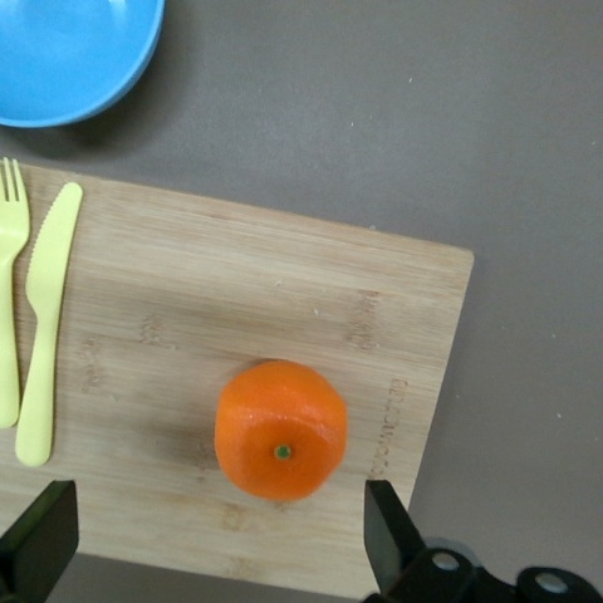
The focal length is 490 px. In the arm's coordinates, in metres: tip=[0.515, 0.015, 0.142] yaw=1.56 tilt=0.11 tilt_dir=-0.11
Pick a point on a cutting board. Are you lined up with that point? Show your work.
Cutting board: at (191, 288)
Going straight down, the gripper lands at: (235, 384)
Offset right in the image ≈ -0.028 m
Offset up in the image ≈ 0.048 m
Image right, in the arm's axes = (cos(yaw), sin(yaw)) = (cos(1.56), sin(1.56)) = (0.011, 1.000)
Image up, in the arm's axes = (-sin(yaw), cos(yaw)) = (-1.000, 0.011)
Move = offset right * image right + offset up * image up = -0.028 * (0.011, 1.000) + 0.048 * (-1.000, 0.011) = (-0.048, -0.027) m
Goal = tip + move = (0.515, 0.015) + (-0.048, -0.027) = (0.467, -0.012) m
Length of the move = sqrt((-0.048)^2 + (-0.027)^2) = 0.055 m
Lined up (within 0.02 m)? 0.055 >= 0.02, so no
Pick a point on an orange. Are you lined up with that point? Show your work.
Orange: at (280, 417)
Going straight down, the gripper lands at: (235, 384)
Offset right in the image ≈ 0.023 m
Offset up in the image ≈ -0.011 m
Image right, in the arm's axes = (cos(yaw), sin(yaw)) = (cos(1.56), sin(1.56)) = (0.011, 1.000)
Image up, in the arm's axes = (-sin(yaw), cos(yaw)) = (-1.000, 0.011)
Move = offset right * image right + offset up * image up = 0.023 * (0.011, 1.000) + (-0.011) * (-1.000, 0.011) = (0.011, 0.023) m
Goal = tip + move = (0.515, 0.015) + (0.011, 0.023) = (0.526, 0.038) m
Length of the move = sqrt(0.011^2 + 0.023^2) = 0.025 m
Lined up (within 0.02 m)? 0.025 >= 0.02, so no
